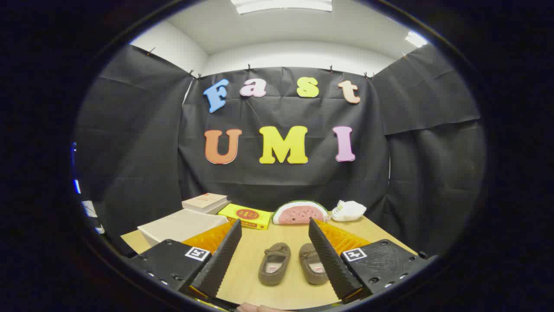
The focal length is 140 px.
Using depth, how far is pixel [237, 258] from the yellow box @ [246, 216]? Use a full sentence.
The Euclidean distance from pixel [237, 258] to the yellow box @ [246, 216] measures 32.5 cm.
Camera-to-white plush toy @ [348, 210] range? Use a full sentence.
The white plush toy @ [348, 210] is at a depth of 64.5 cm.
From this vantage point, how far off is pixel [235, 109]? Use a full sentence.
Pixel [235, 109] is at a depth of 109.2 cm.
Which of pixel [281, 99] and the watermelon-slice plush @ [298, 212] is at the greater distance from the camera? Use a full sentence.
Comparing pixel [281, 99] with the watermelon-slice plush @ [298, 212], the object at greater depth is pixel [281, 99].
